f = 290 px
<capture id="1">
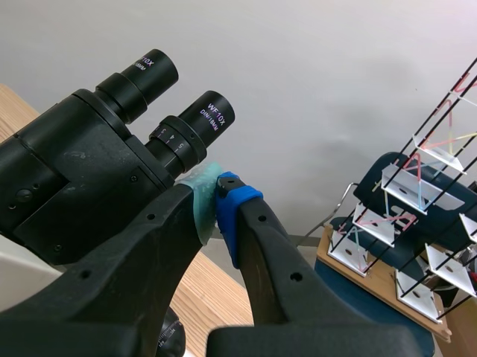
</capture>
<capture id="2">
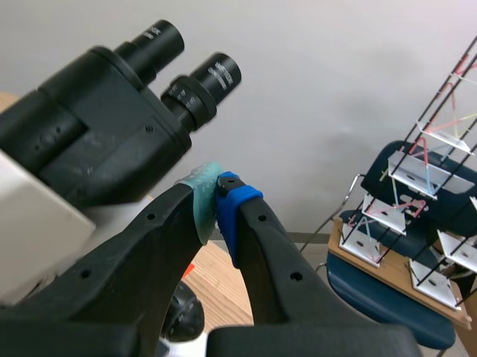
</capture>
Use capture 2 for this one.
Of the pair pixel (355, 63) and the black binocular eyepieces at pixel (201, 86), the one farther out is pixel (355, 63).
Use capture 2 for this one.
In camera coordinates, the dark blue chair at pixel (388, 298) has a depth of ninety-seven centimetres.
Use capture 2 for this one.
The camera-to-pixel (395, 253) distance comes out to one hundred fourteen centimetres.
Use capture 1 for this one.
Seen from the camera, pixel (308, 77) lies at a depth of one hundred one centimetres.
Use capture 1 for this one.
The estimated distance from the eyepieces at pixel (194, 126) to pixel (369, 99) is one hundred eight centimetres.
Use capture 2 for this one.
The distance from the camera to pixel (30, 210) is twelve centimetres.
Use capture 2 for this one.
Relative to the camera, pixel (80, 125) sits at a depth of fifteen centimetres.
